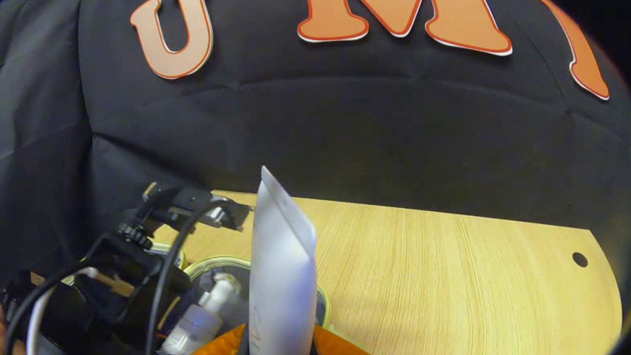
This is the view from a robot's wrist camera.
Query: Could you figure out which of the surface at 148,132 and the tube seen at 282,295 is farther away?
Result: The surface at 148,132
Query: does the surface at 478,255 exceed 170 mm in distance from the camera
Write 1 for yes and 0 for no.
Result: 1
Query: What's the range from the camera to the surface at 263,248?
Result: About 9.0 cm
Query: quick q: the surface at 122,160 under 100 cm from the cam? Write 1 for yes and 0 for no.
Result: 1
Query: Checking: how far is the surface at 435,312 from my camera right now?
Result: About 28.3 cm
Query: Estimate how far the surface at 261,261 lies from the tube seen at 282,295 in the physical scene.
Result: About 1.7 cm
